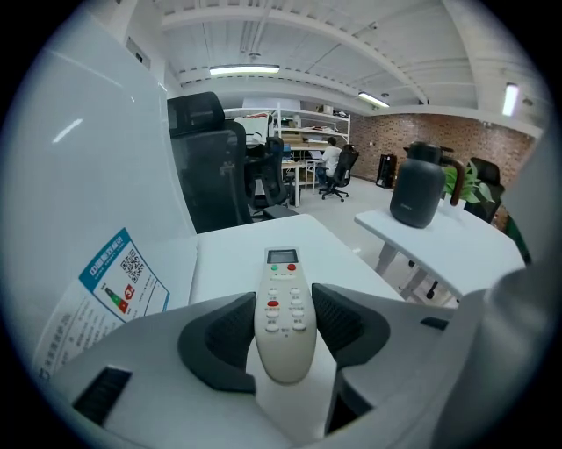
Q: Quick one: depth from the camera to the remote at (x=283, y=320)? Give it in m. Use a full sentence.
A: The distance from the camera to the remote at (x=283, y=320) is 0.074 metres.
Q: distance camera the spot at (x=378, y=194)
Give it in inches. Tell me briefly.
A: The spot at (x=378, y=194) sits 123.5 inches from the camera.
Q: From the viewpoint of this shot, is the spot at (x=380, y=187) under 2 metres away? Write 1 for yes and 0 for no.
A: 0
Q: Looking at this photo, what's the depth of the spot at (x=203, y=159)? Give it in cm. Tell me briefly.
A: The spot at (x=203, y=159) is at a depth of 46.1 centimetres.
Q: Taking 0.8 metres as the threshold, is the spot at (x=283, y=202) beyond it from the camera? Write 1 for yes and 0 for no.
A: 1
